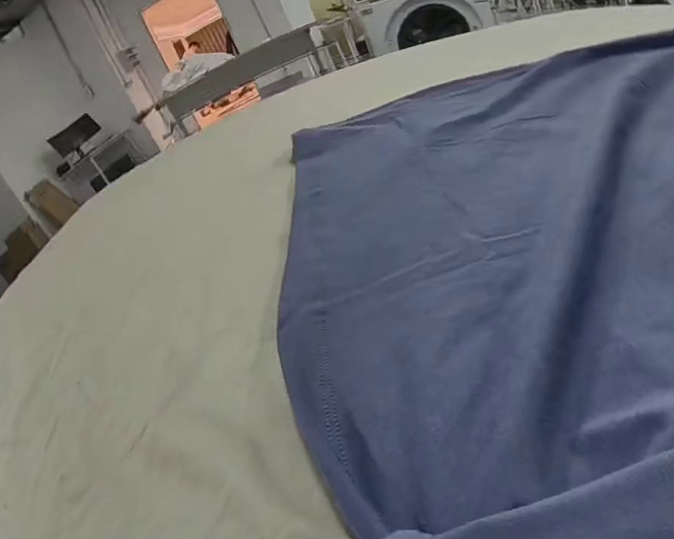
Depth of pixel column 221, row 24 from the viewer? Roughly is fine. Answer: 20 feet.
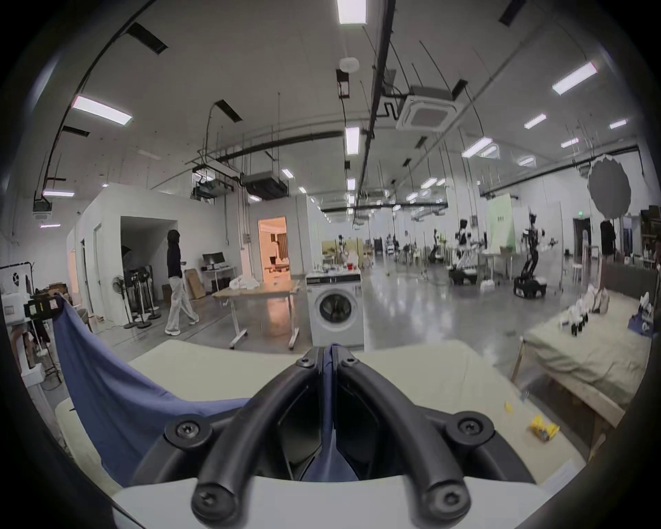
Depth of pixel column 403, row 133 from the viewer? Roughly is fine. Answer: 20 feet.
